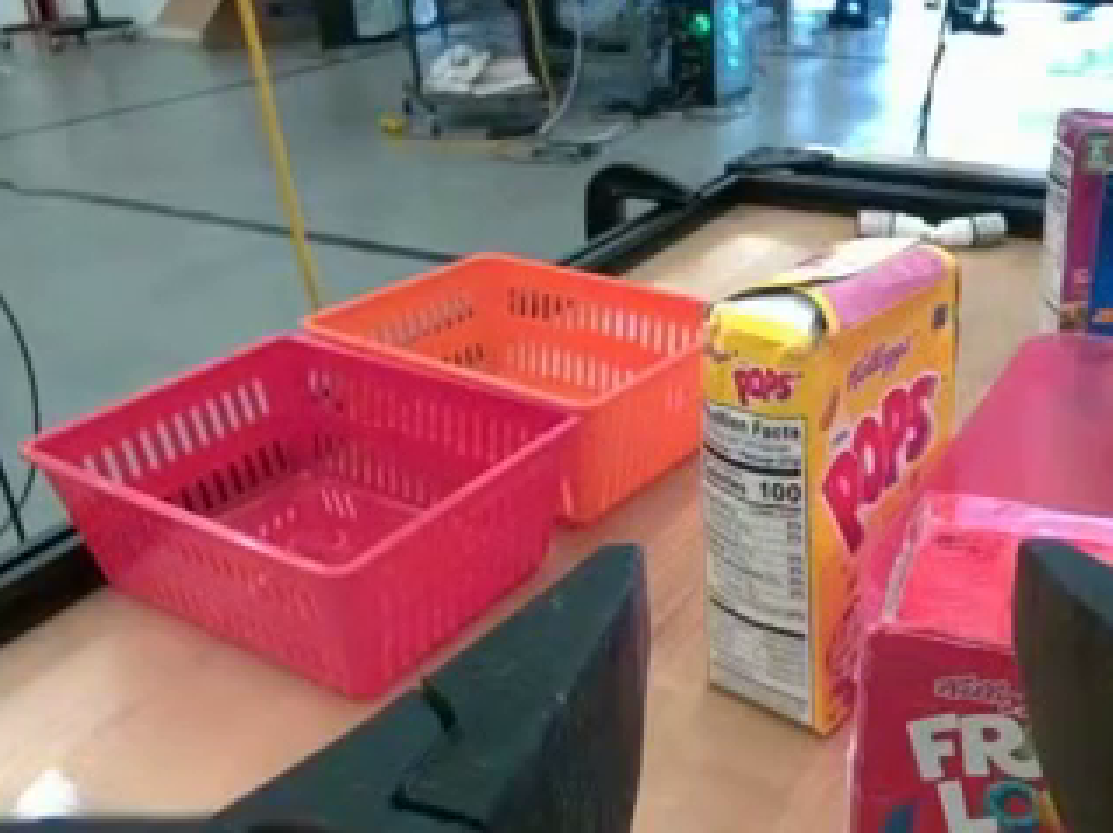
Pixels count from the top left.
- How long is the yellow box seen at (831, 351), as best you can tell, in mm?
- roughly 131 millimeters
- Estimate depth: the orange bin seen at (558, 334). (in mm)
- roughly 512 millimeters
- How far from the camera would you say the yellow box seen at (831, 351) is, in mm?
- roughly 276 millimeters
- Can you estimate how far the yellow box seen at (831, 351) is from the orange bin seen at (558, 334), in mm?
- roughly 257 millimeters
